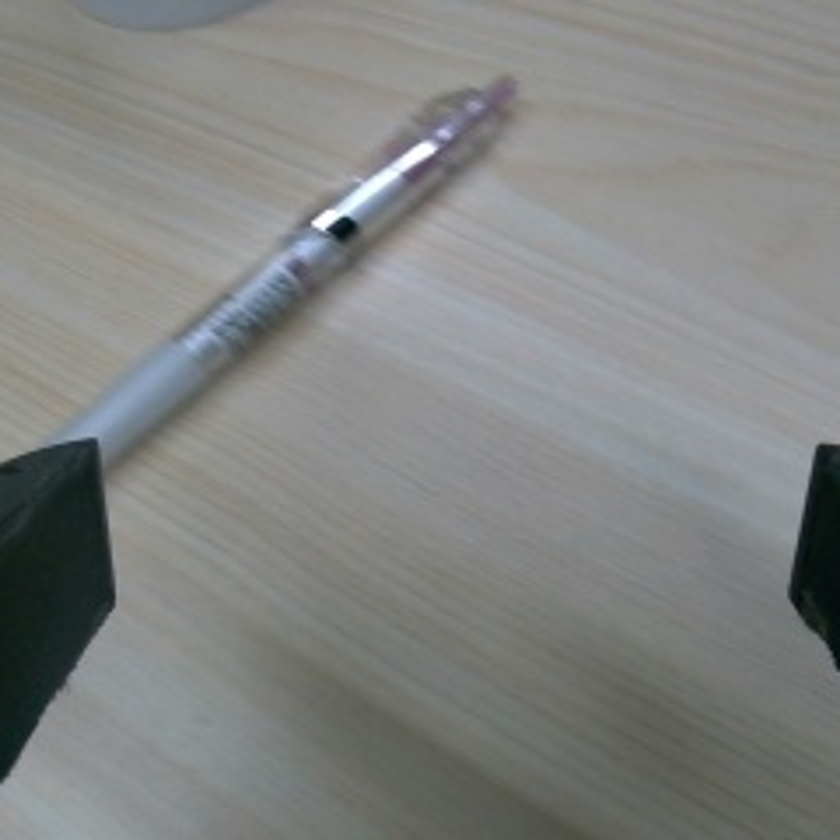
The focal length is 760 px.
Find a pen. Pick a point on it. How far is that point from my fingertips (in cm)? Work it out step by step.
Where the fingertips would meet: pixel (440, 463), depth ≈ 11.2 cm
Pen: pixel (446, 134), depth ≈ 16.9 cm
Ahead = object depth − fingertip depth = 16.9 − 11.2 = 5.7 cm
Right of the fingertips ≈ 0.6 cm
Down from the fingertips ≈ -7.0 cm
Distance = √(ahead² + right² + down²) = √(5.7² + 0.6² + (-7.0)²) = 9.0 cm
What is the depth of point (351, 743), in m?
0.12
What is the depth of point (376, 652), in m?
0.13
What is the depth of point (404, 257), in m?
0.16
